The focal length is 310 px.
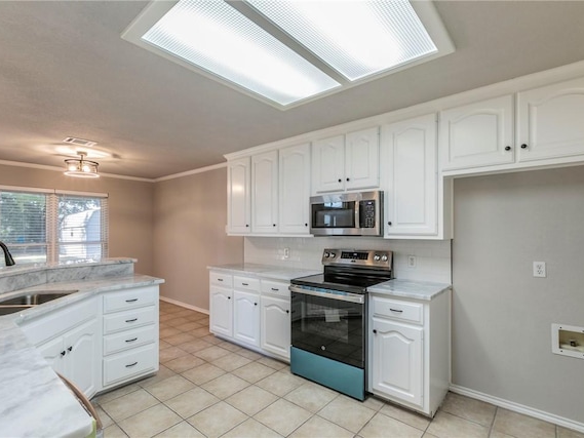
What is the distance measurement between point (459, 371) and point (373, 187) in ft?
5.59

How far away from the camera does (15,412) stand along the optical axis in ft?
2.30

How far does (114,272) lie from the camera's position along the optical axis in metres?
3.13

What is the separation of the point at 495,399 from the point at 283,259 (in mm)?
2387

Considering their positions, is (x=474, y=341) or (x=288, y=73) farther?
(x=474, y=341)

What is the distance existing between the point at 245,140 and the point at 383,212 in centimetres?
169

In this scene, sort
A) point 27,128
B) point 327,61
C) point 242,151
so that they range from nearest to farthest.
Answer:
point 327,61
point 27,128
point 242,151

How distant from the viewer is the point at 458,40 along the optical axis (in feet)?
5.39

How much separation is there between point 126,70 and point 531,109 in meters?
2.59

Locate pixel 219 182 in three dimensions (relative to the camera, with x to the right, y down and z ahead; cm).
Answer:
(-114, -58, 480)

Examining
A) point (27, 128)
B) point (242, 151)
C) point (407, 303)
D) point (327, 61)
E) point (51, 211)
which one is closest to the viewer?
point (327, 61)

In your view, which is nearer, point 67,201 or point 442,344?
point 442,344

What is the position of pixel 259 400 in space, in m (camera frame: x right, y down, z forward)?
(-0.27, 1.46, 2.48)

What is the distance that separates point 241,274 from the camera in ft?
11.5

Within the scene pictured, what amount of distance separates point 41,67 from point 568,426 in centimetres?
415

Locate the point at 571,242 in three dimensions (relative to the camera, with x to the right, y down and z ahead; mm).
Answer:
(1934, 163, 2207)

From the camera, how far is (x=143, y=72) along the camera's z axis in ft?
6.21

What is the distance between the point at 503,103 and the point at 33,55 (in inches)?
116

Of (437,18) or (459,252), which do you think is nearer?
(437,18)

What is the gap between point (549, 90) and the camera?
201 centimetres

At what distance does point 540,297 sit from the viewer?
2314 mm

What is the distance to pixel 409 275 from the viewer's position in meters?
2.83

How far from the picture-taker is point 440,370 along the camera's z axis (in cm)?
245
